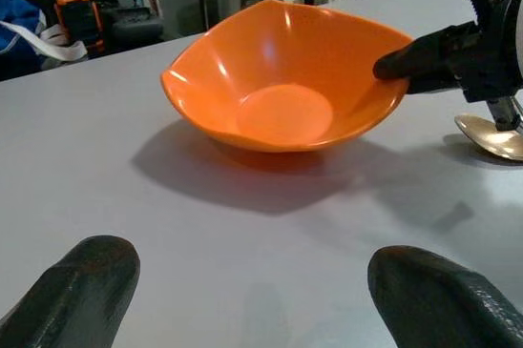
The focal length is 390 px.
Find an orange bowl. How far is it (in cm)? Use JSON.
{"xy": [285, 79], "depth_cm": 37.4}
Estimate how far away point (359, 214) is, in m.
0.259
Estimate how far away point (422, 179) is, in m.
0.279
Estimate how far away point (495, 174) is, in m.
0.275
